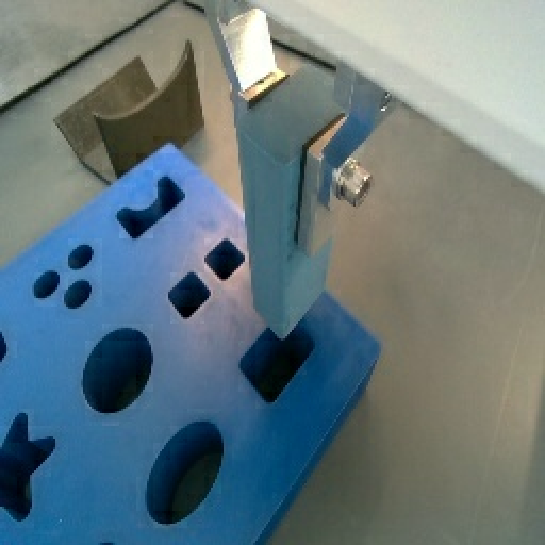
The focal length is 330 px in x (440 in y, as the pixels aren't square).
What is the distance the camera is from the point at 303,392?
0.195 m

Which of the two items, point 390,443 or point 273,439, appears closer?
point 273,439

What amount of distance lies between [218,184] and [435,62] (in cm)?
30.1

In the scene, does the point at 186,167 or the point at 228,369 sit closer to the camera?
the point at 228,369

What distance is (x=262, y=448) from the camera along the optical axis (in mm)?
181

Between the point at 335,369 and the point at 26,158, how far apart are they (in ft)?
1.299

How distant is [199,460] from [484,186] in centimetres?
33.4

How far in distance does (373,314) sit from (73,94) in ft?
1.430

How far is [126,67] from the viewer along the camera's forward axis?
1.309 ft

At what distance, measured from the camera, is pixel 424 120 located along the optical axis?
391mm

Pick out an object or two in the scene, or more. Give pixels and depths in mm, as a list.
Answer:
- blue board [43, 341]: 216 mm

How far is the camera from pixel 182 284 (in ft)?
0.779

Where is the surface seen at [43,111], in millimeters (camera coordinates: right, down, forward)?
(-287, -158, 426)

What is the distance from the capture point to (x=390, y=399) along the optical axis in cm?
24.2

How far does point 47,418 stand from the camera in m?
0.192

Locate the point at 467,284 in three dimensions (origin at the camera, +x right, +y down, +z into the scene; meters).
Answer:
(0.173, 0.006, 0.284)

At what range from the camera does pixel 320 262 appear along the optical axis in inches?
6.96

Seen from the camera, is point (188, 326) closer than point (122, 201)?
Yes
